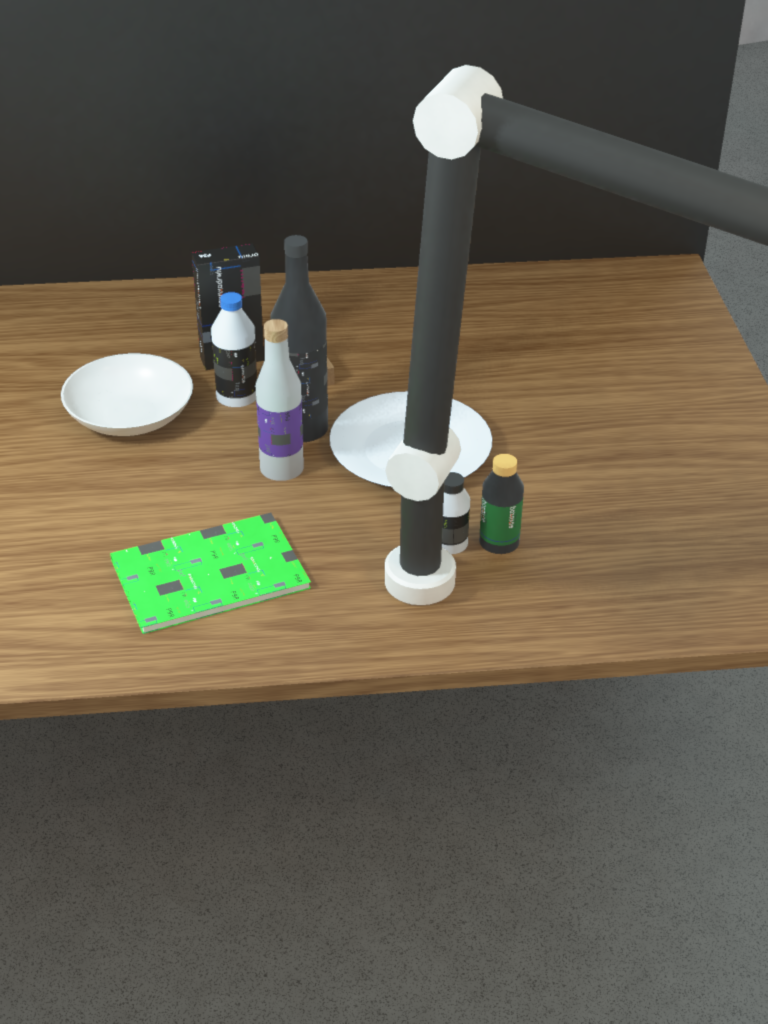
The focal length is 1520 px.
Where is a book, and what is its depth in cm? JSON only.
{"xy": [208, 572], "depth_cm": 191.6}
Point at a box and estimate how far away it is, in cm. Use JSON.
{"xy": [220, 281], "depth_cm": 220.1}
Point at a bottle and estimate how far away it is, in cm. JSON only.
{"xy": [455, 514], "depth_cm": 192.3}
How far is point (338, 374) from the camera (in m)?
2.283
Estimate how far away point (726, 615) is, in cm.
188.0
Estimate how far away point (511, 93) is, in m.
2.355
